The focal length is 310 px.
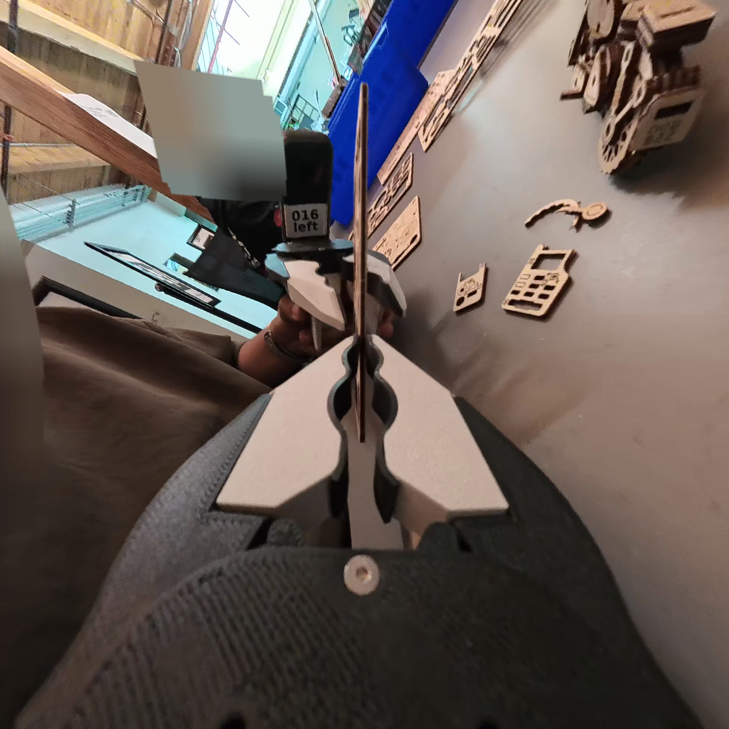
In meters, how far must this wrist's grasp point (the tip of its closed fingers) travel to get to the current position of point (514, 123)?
0.224

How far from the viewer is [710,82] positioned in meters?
0.123

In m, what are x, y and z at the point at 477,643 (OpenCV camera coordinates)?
(0.016, 0.039, 0.043)

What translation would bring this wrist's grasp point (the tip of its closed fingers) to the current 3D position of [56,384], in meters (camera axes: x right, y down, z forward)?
(-0.259, 0.031, 0.104)

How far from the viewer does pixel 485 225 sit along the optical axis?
0.215 meters

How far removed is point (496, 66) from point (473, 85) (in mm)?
38

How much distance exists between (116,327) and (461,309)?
1.202ft

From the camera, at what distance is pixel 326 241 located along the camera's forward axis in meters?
0.289

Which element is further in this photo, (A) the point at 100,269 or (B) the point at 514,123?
(A) the point at 100,269

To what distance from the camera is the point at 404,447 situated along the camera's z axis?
78 millimetres

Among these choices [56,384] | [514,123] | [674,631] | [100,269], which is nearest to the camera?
[674,631]

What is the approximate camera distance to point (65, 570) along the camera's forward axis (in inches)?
6.63

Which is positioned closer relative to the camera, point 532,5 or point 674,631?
point 674,631

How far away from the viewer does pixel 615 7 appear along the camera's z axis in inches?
4.87

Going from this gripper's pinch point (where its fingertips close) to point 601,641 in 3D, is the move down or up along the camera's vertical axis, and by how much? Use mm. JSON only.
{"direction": "down", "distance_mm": 53}

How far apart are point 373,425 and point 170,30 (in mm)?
6493

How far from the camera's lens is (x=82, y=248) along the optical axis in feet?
11.829

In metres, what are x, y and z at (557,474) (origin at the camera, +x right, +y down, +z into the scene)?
(0.070, 0.040, 0.112)

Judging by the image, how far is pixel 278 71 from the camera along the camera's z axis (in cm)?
471.4

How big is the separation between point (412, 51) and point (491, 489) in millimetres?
939

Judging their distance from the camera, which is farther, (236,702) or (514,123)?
(514,123)

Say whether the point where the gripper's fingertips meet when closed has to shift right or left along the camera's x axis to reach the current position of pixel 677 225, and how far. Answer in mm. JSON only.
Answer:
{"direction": "right", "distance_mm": 114}

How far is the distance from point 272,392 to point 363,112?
12.2 centimetres

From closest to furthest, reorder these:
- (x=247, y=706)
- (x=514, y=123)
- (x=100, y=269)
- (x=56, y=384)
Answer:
(x=247, y=706) < (x=514, y=123) < (x=56, y=384) < (x=100, y=269)

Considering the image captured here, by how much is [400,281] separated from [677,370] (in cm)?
22.7

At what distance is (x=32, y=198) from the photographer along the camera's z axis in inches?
134.68

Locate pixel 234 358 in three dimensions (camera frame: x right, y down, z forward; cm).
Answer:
(-18.7, -0.8, 44.1)
